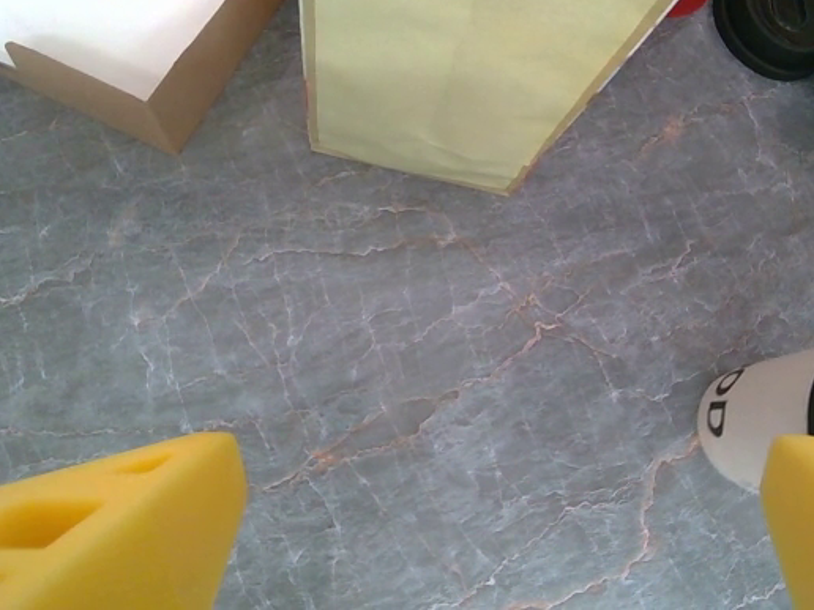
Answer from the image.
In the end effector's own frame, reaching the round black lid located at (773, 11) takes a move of 18 centimetres right, 3 centimetres up and 36 centimetres forward.
